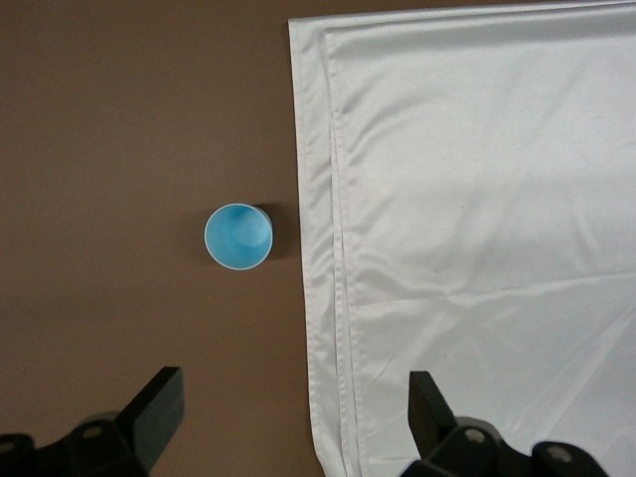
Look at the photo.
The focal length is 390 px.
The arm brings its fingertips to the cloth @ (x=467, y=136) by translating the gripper 19.9 cm to the right, 17.0 cm up and 34.8 cm forward.
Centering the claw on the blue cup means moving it 10.3 cm to the left and 4.0 cm up.
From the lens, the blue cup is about 51.7 cm away.
